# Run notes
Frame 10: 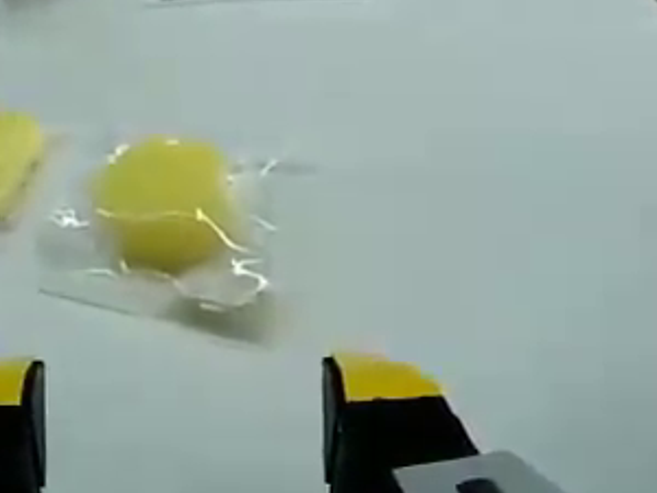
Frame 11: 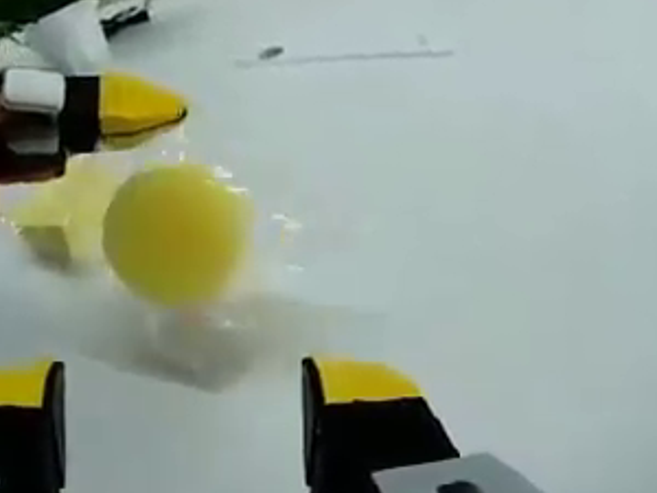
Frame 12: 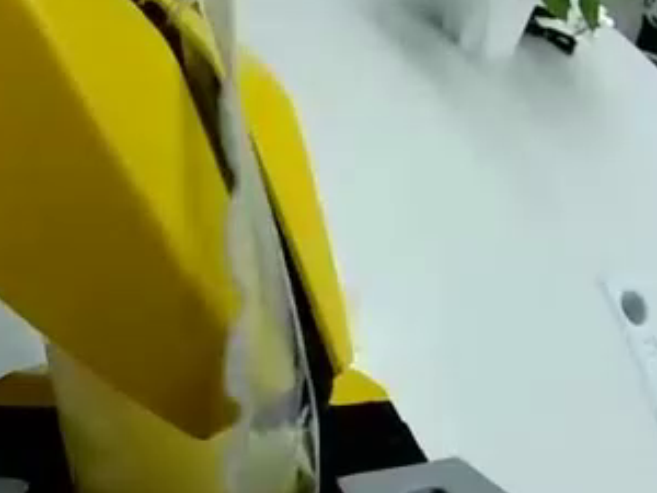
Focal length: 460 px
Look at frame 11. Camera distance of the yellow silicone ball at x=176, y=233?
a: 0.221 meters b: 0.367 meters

a

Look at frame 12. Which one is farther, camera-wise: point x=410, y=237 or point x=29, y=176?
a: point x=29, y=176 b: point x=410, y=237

b

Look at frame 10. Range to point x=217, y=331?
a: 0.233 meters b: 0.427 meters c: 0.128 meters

a

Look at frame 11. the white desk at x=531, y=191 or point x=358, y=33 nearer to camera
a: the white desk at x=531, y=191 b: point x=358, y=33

a

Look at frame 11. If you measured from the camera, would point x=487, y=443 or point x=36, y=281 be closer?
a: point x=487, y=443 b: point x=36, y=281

a

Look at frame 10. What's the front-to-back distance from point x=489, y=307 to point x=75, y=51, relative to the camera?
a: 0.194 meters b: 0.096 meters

a

